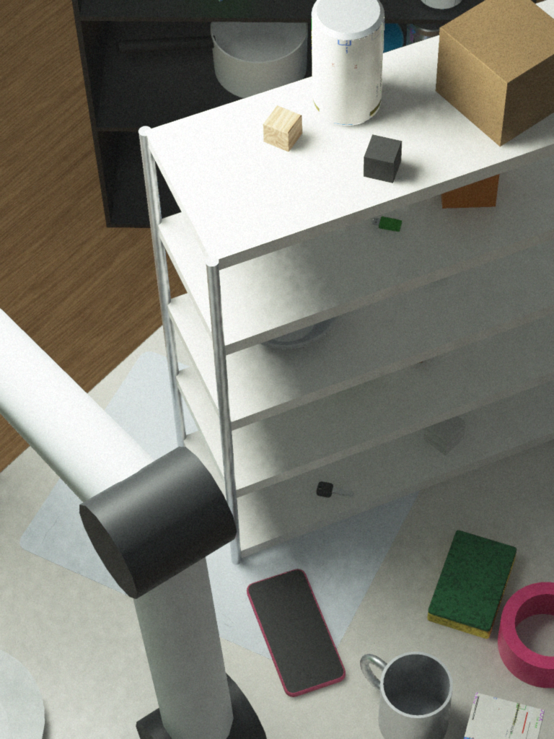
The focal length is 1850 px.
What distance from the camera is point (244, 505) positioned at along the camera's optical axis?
2155 millimetres

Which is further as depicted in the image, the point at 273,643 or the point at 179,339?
the point at 179,339

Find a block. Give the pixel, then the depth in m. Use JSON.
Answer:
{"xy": [382, 158], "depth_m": 1.704}

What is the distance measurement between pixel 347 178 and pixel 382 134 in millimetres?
64

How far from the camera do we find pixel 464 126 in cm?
176.3

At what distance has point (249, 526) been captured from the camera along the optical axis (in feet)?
7.02

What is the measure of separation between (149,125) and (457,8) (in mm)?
585

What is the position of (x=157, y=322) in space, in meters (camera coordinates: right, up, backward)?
(-0.215, 0.085, -3.330)

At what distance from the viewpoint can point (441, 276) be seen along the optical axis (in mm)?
1848

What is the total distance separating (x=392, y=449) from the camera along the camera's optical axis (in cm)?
219.5

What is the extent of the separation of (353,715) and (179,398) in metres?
0.41

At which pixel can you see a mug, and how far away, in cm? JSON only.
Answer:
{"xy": [411, 695], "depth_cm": 202.9}

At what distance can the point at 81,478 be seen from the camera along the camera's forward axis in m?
1.60

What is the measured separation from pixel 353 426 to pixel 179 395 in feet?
0.70

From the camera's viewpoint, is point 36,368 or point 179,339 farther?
point 179,339

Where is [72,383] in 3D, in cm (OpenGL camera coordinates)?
(-18.8, -1.3, -170.1)

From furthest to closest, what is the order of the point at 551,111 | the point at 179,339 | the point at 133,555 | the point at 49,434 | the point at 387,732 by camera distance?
the point at 179,339 > the point at 387,732 > the point at 551,111 > the point at 49,434 > the point at 133,555

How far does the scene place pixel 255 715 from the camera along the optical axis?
1.84 metres

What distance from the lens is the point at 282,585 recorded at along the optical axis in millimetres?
2104
